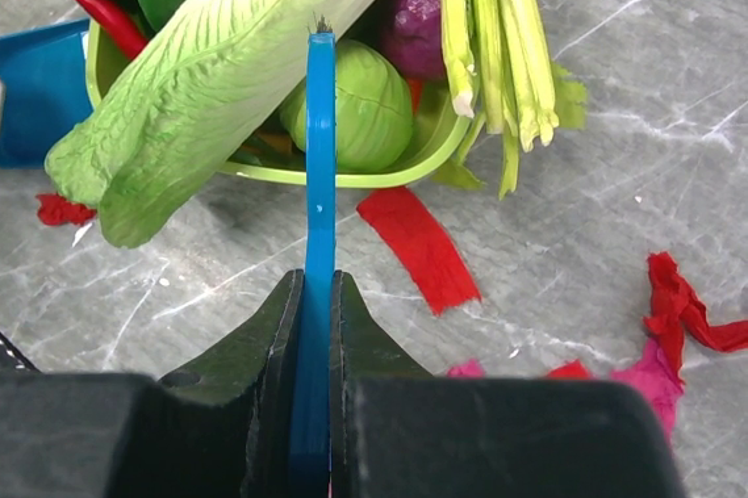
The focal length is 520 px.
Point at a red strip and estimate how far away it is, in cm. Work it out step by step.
Pixel: (396, 214)
Opposite edges: (403, 263), (445, 232)
Size in pixels = √((445 − 403)² + (263 − 232)²) = 52 px
Actual size ≈ 4.2 cm
Depth = focal length × actual size / size in pixels = 520 × 4.2 / 52 = 42.0 cm
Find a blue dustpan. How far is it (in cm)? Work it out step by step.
Pixel: (40, 63)
Opposite edges: (30, 30), (36, 165)
Size in pixels = √((36 − 30)² + (165 − 30)²) = 135 px
Actual size ≈ 11.8 cm
Depth = focal length × actual size / size in pixels = 520 × 11.8 / 135 = 45.5 cm
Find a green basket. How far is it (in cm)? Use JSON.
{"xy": [451, 126], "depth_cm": 34.7}
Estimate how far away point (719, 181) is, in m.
0.393
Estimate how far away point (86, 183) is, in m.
0.305
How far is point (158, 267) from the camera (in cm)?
44.0
